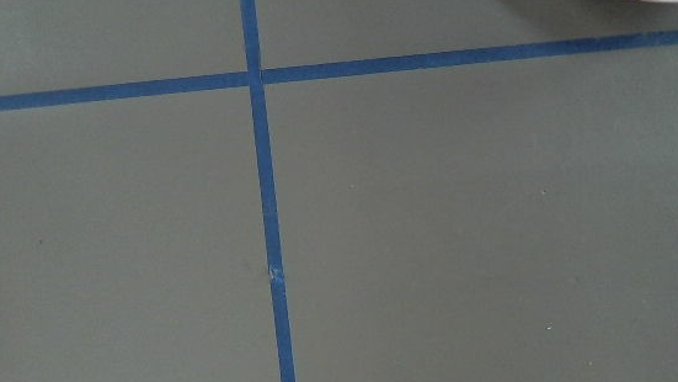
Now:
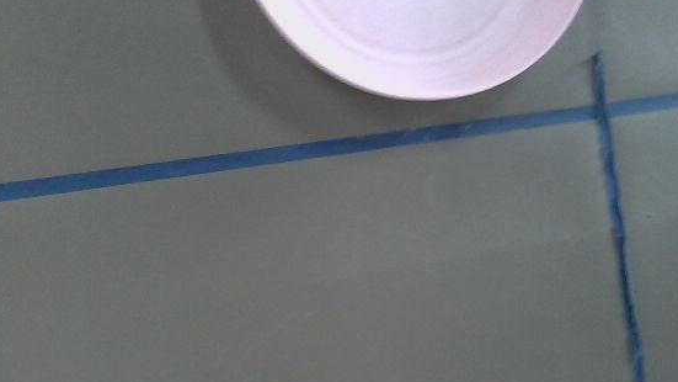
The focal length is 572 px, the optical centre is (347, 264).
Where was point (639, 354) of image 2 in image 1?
out of view
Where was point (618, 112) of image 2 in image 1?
out of view
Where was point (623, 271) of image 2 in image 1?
out of view
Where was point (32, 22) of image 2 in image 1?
out of view
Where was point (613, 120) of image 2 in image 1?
out of view
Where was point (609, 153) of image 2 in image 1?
out of view
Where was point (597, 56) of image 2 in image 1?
out of view
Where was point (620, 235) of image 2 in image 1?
out of view
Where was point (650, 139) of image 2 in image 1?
out of view
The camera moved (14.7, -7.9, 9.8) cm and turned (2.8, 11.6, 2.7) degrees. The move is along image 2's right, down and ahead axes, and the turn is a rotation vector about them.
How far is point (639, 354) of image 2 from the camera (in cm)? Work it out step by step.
Match in image 1: out of view, so can't triangulate
Estimated depth ~ 37.8 cm
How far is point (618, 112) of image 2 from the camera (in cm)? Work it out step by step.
Match in image 1: out of view, so can't triangulate
Estimated depth ~ 37.4 cm
